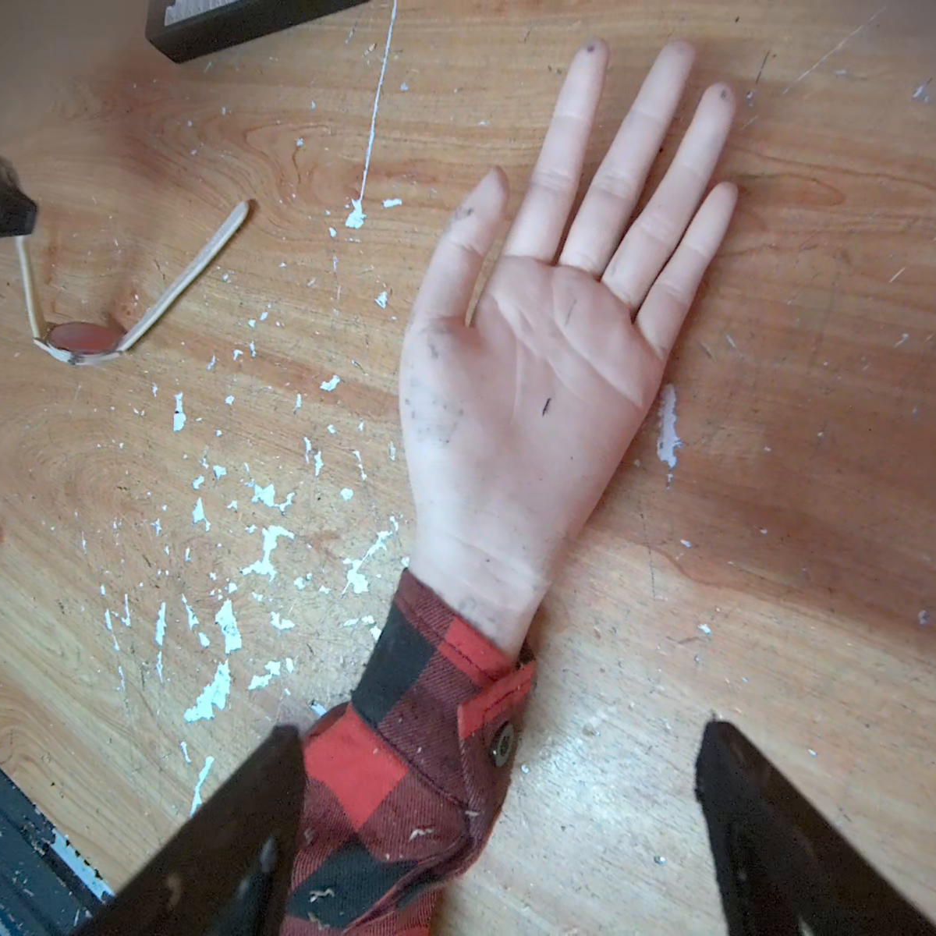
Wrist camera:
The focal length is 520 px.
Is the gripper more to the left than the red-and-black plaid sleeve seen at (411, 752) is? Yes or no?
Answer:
no
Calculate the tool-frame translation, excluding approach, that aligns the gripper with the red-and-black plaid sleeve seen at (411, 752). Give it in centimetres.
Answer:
left by 2.9 centimetres, down by 5.9 centimetres
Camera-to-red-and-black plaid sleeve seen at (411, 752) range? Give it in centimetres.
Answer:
16.0 centimetres
